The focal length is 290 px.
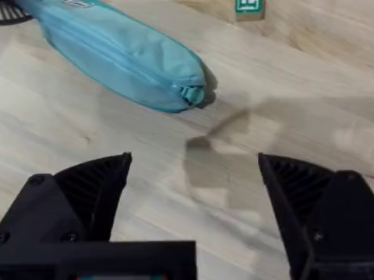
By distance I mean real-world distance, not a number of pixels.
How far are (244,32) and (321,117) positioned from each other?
0.139 metres

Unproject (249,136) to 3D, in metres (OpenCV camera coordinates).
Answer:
(0.079, -0.004, 0.357)

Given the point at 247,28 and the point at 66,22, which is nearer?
the point at 66,22

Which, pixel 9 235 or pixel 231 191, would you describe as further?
pixel 231 191

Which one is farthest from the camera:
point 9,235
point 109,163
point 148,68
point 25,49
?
point 25,49

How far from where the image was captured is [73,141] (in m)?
0.406

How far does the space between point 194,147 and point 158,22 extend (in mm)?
168

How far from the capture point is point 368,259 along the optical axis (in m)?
0.097

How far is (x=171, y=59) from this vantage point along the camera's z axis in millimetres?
303

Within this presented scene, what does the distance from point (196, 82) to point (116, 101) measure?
138mm

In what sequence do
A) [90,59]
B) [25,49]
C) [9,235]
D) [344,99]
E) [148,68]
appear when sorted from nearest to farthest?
[9,235]
[148,68]
[90,59]
[344,99]
[25,49]

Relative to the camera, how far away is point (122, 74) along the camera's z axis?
29.2cm

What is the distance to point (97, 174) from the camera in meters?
0.156

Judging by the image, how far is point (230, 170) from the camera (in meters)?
0.367

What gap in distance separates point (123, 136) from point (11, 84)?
0.611 ft

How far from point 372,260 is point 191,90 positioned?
0.750 ft

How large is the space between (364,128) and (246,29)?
18.2 centimetres

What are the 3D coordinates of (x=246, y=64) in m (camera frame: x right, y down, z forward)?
(0.074, -0.093, 0.349)

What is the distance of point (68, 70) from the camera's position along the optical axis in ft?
1.302

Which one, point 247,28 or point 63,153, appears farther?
point 63,153

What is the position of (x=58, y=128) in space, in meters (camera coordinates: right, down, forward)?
(-0.182, -0.017, 0.409)

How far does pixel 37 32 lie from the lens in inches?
15.76

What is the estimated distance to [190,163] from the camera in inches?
14.81
